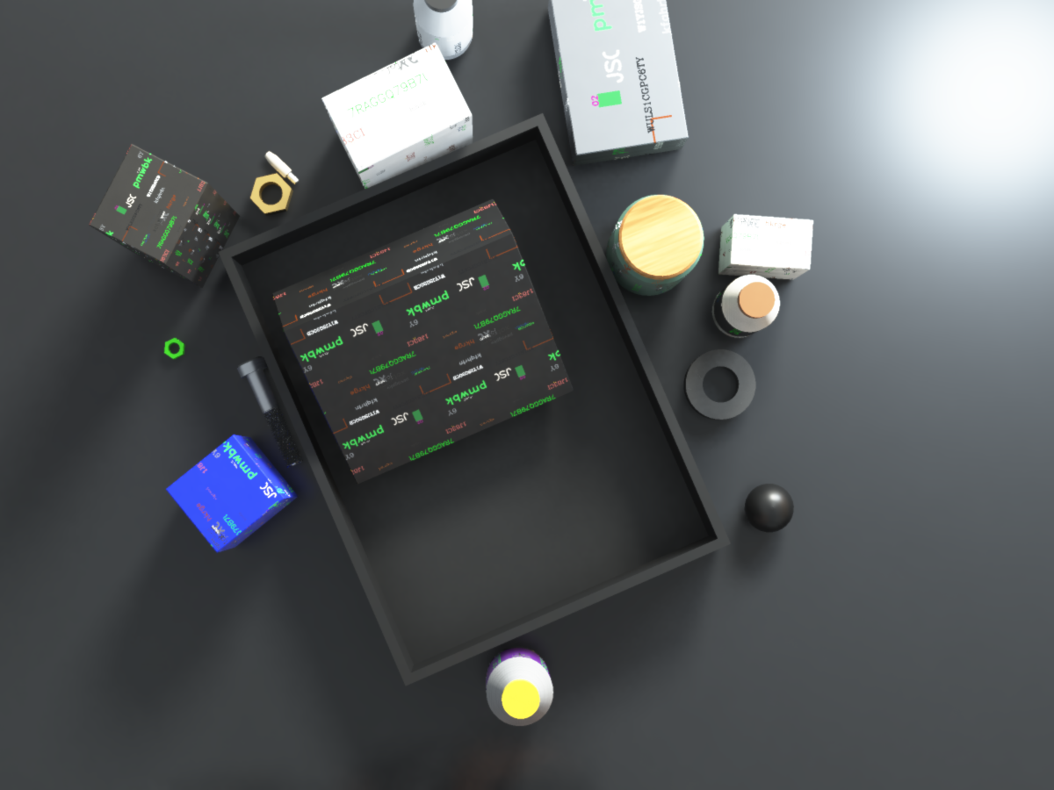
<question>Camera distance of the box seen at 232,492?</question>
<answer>About 166 centimeters</answer>
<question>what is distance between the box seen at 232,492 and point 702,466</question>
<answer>About 42 centimeters</answer>
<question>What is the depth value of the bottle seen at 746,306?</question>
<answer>About 167 centimeters</answer>
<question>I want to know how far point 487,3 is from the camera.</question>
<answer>About 180 centimeters</answer>
